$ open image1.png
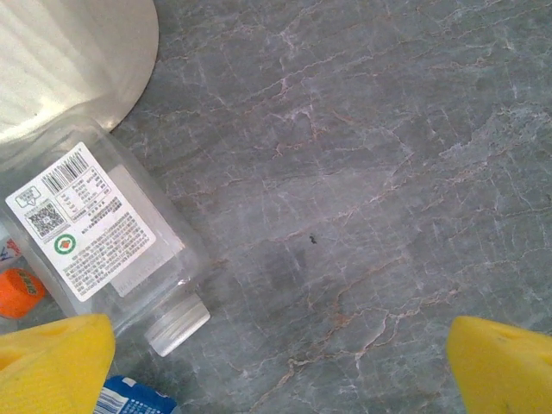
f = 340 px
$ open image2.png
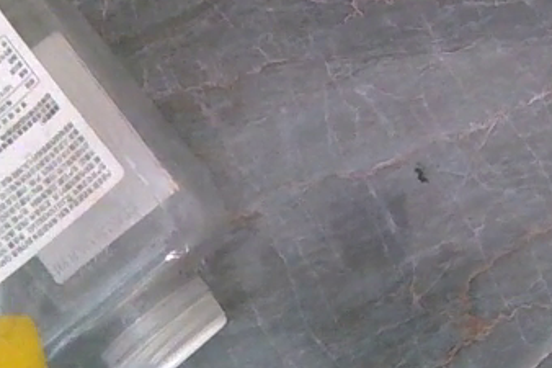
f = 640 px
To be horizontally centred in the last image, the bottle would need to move right.
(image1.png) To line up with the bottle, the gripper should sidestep left.
